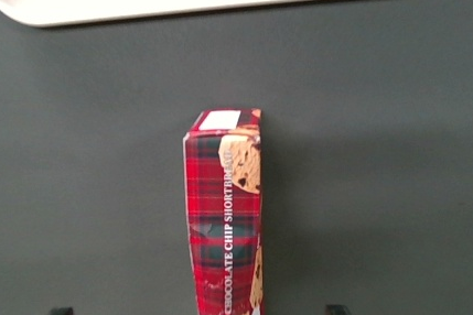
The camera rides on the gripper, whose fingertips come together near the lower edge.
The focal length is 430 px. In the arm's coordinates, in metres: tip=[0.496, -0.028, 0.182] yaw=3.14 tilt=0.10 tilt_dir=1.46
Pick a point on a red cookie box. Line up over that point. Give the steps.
Red cookie box: pixel (227, 265)
Spot straight below the gripper: (203, 249)
Offset right in the image ≈ 0.011 m
Offset up in the image ≈ -0.009 m
Image right, in the arm's axes = (cos(yaw), sin(yaw)) = (cos(3.14), sin(3.14)) = (-1.000, 0.002)
Image up, in the arm's axes = (-sin(yaw), cos(yaw)) = (-0.002, -1.000)
Move = offset right · image right + offset up · image up = 0.011 · (-1.000, 0.002) + (-0.009) · (-0.002, -1.000) = (-0.011, 0.009) m
New position = tip + move = (0.496, -0.028) + (-0.011, 0.009) = (0.485, -0.019) m
Distance to move = √((-0.011)² + 0.009²) = 0.014 m
Lined up to begin with (within 0.02 m)? 0.014 < 0.02, so yes
